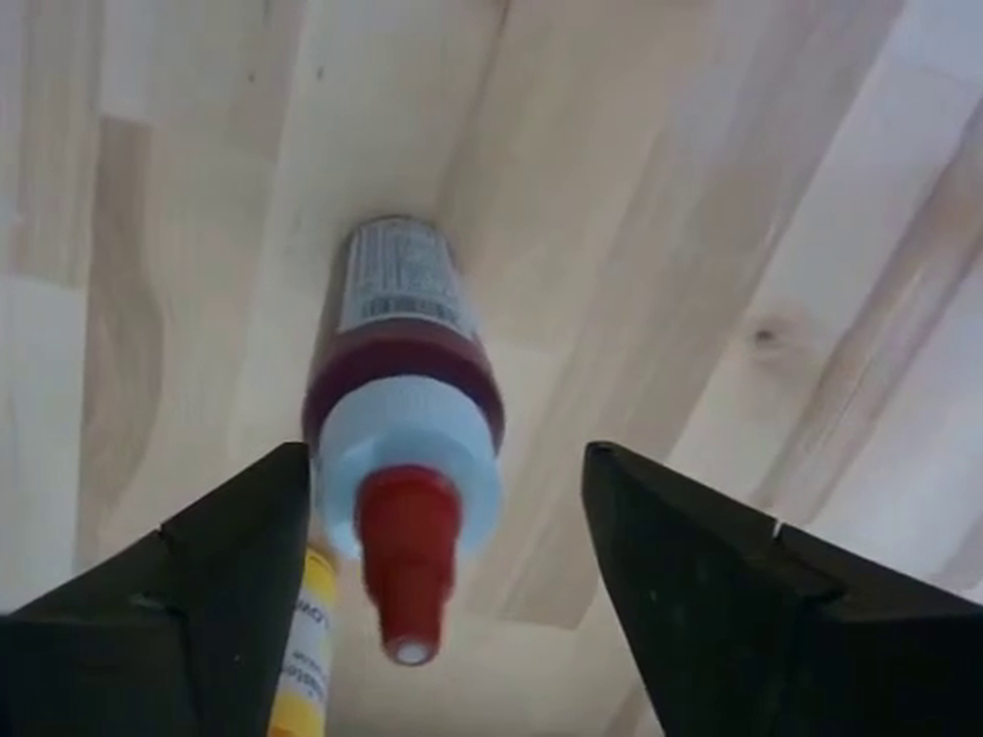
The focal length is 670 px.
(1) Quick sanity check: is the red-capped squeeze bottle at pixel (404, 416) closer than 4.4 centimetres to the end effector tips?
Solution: Yes.
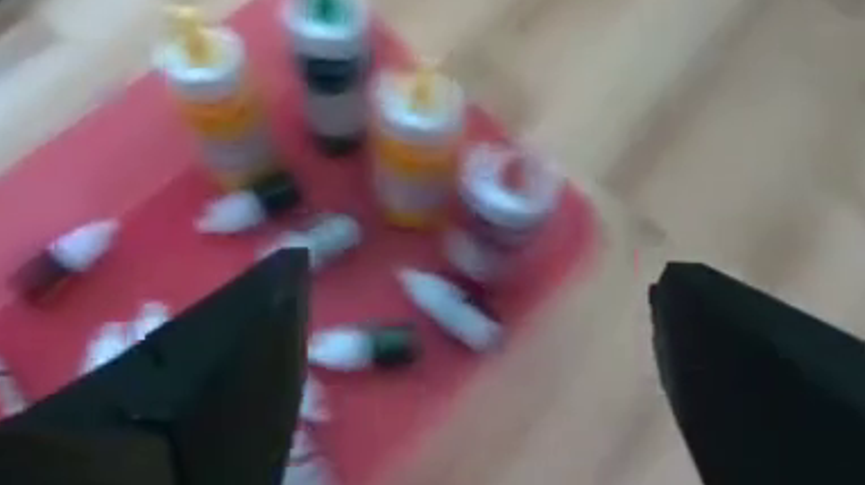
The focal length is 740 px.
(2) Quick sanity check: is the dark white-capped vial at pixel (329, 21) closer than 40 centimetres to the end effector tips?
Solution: Yes.
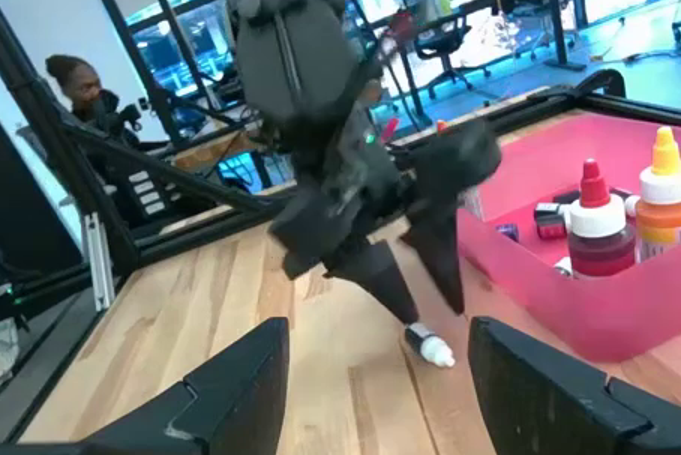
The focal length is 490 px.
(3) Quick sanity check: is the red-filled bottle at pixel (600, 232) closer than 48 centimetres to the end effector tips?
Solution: Yes.
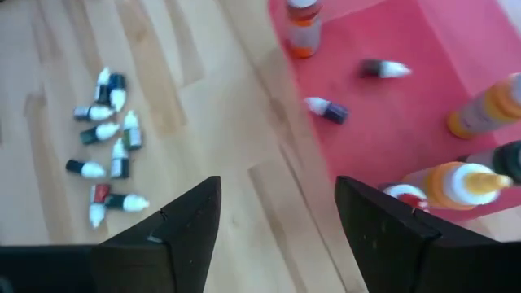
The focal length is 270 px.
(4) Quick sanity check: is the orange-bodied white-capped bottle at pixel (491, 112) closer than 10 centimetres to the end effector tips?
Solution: No.
